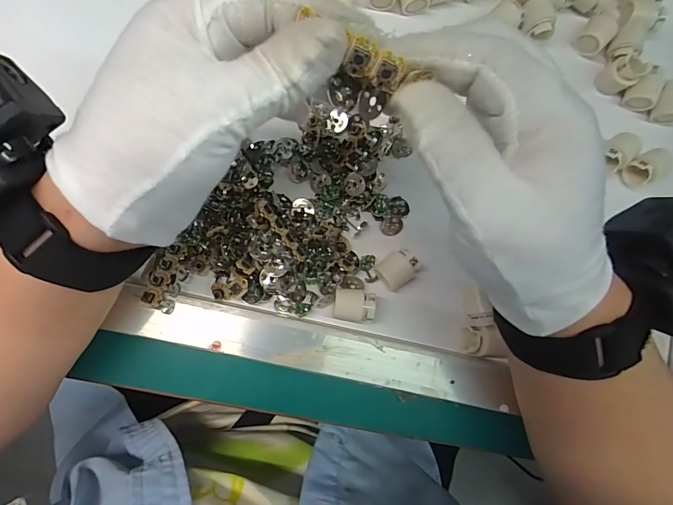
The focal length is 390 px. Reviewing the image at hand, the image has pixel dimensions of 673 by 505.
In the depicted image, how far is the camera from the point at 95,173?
0.426 ft

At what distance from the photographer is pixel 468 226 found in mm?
148

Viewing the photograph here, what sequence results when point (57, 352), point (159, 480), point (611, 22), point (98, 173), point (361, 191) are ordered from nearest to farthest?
point (98, 173), point (57, 352), point (159, 480), point (361, 191), point (611, 22)

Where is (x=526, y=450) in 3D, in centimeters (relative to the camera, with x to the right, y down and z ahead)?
(11.6, 12.2, 25.5)

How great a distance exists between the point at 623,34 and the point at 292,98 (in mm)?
300

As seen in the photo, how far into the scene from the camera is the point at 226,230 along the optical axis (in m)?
0.241

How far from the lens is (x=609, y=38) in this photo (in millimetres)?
311

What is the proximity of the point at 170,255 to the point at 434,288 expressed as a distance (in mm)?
177

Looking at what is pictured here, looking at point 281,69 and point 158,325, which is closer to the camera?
point 281,69

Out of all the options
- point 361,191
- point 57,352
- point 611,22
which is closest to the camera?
point 57,352

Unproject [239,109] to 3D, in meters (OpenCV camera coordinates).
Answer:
(-0.034, -0.049, 0.131)

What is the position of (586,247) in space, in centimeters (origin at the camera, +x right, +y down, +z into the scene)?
(9.3, -0.2, 15.7)

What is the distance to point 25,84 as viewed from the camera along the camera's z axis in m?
0.138

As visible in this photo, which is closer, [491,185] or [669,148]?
[491,185]

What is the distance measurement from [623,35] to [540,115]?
249 millimetres

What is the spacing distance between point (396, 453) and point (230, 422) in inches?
5.92

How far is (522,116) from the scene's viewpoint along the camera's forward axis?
0.143 metres

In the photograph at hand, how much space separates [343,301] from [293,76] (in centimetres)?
15.2

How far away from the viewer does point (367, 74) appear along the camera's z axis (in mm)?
148

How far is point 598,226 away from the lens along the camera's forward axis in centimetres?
15.7

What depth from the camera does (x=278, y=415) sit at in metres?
0.351

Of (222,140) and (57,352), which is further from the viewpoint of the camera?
(57,352)
